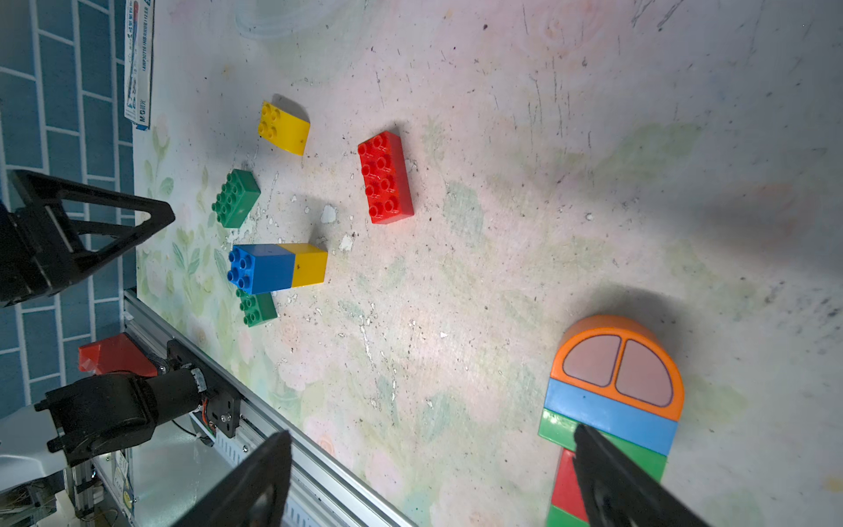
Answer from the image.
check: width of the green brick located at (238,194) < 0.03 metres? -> no
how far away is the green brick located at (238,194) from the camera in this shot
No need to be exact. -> 0.35 metres
